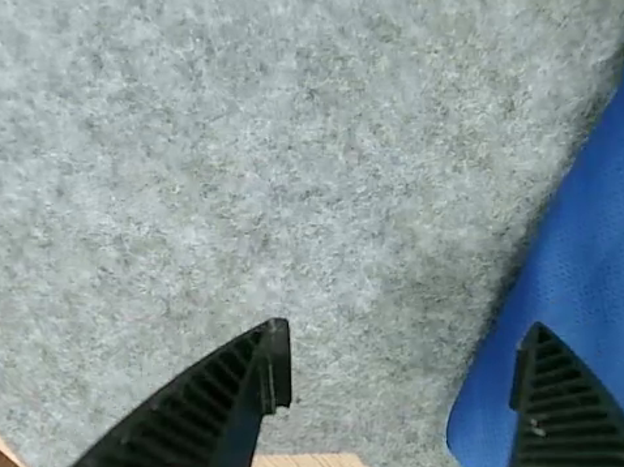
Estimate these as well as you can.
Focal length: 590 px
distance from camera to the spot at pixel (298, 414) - 19 cm
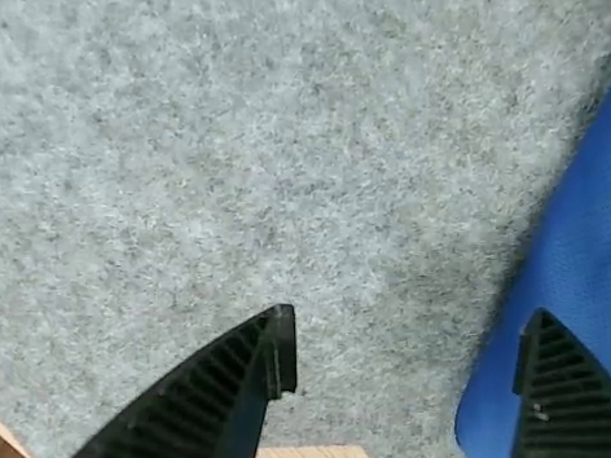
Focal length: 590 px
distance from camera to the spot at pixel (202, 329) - 18 cm
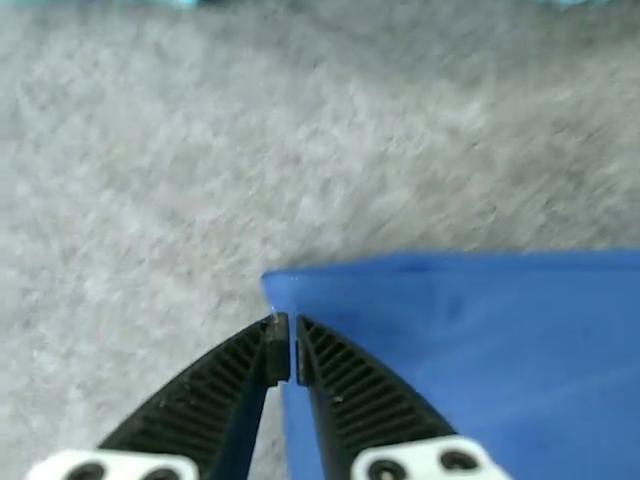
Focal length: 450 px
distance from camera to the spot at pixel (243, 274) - 15 cm
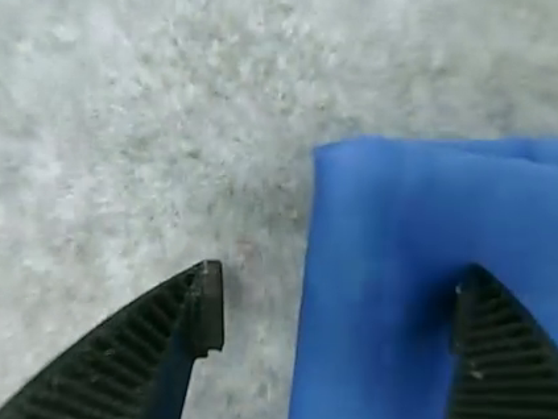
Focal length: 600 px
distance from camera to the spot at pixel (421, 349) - 12 cm
